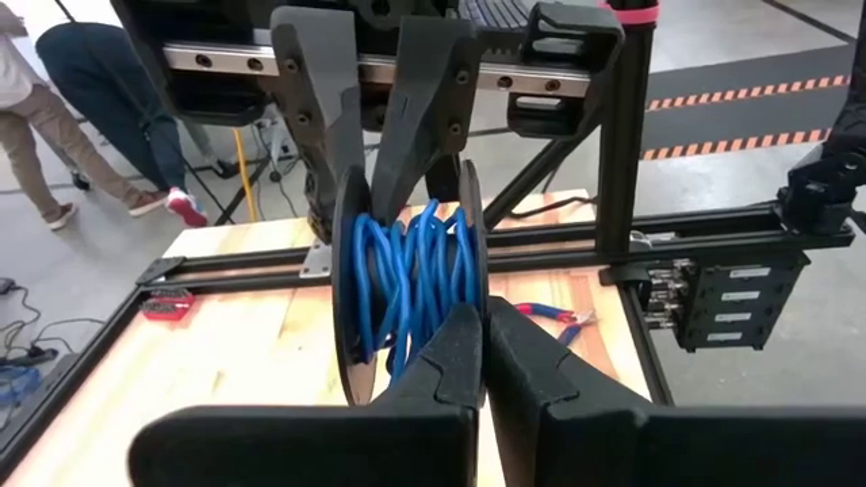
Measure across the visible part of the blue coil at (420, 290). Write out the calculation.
Actual size ≈ 3.2 cm
Edge pixels: (357, 296), (477, 285)
Apparent size = √((477 - 357)² + (296 - 285)²) = 121 px
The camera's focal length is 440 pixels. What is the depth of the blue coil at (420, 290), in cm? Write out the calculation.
Distance from the camera = focal length × actual size / apparent size = 440 × 3.2 / 121 = 11.6 cm
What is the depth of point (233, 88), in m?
0.193
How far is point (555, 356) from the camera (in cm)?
7.3
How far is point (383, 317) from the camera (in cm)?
11.8
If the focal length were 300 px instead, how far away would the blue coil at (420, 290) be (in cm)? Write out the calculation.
Distance from the camera = focal length × actual size / apparent size = 300 × 3.2 / 121 = 7.9 cm
